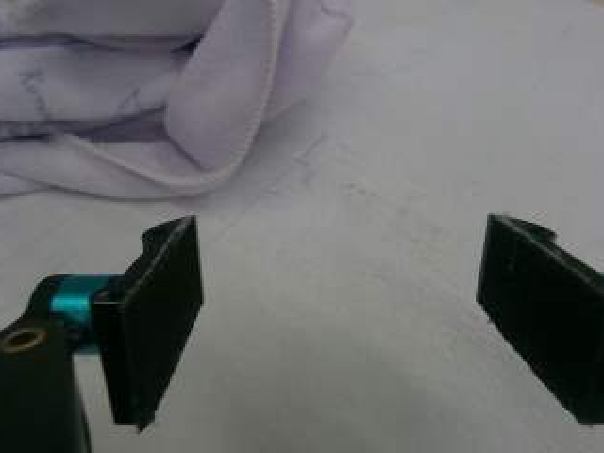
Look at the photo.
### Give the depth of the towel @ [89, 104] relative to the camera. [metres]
0.17 metres

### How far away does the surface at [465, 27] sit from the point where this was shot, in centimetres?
29 centimetres

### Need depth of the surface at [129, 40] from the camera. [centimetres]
17 centimetres

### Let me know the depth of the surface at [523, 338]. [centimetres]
9 centimetres

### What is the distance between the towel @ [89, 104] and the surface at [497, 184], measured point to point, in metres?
0.18 metres

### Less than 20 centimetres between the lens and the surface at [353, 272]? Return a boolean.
true

